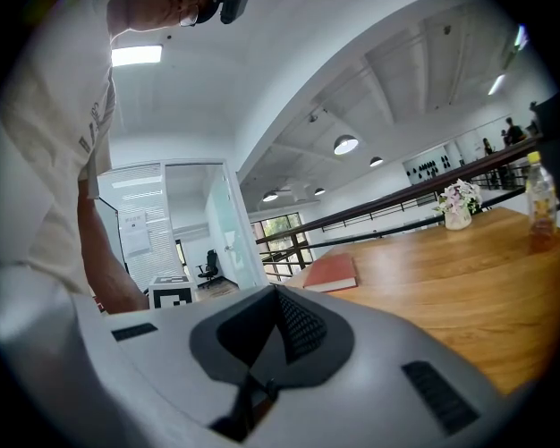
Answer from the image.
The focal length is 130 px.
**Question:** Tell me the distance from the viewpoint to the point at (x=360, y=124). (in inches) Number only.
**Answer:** 136

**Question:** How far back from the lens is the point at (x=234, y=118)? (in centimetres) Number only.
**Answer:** 198

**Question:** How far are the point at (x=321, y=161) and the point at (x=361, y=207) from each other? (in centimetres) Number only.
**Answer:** 529

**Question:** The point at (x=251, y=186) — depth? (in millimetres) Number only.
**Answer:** 5254

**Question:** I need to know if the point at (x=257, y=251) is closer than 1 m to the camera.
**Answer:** nope

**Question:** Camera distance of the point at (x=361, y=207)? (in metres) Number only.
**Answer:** 0.89

